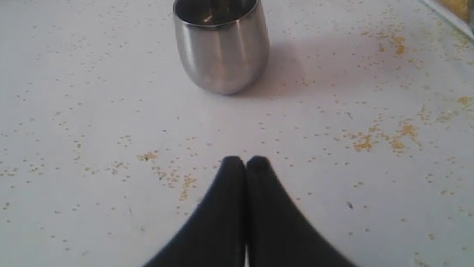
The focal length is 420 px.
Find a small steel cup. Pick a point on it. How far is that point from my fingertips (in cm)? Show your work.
Where the fingertips would meet: at (244, 187), depth ~ 12.0 cm
Small steel cup: at (222, 38), depth ~ 30.6 cm
Forward = object depth - fingertip depth = 30.6 - 12.0 = 18.6 cm
Right of the fingertips ~ -1.4 cm
Down from the fingertips ~ -5.9 cm
Total distance = sqrt(forward**2 + right**2 + down**2) = sqrt(18.6**2 + (-1.4)**2 + (-5.9)**2) = 19.6 cm
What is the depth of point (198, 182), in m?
0.29
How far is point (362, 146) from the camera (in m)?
0.30
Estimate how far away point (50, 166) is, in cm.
31.9
